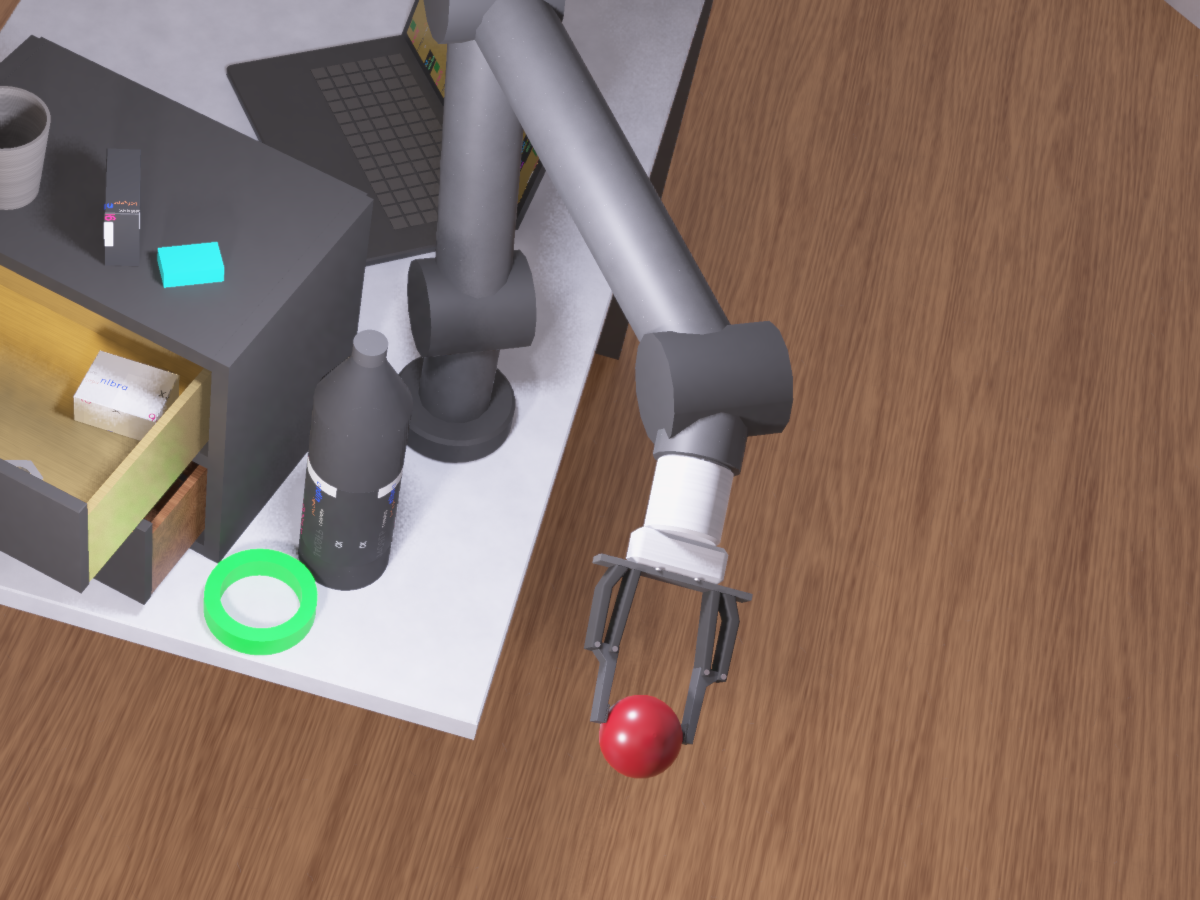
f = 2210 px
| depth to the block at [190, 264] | 1.93m. |
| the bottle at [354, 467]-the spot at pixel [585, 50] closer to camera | The bottle at [354, 467]. |
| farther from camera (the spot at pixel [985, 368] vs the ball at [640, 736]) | The spot at pixel [985, 368]. |
